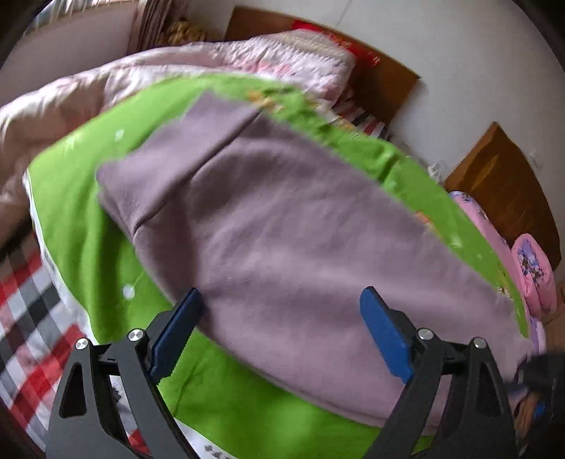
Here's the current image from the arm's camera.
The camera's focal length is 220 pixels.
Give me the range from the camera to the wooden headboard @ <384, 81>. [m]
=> 1.051 metres.
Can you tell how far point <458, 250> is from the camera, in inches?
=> 10.7 inches.
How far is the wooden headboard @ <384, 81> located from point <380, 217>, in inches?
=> 56.4 inches.
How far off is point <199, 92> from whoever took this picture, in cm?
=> 21.6 centimetres.
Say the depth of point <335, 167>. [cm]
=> 17.8 centimetres.
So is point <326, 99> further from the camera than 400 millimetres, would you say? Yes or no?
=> Yes.
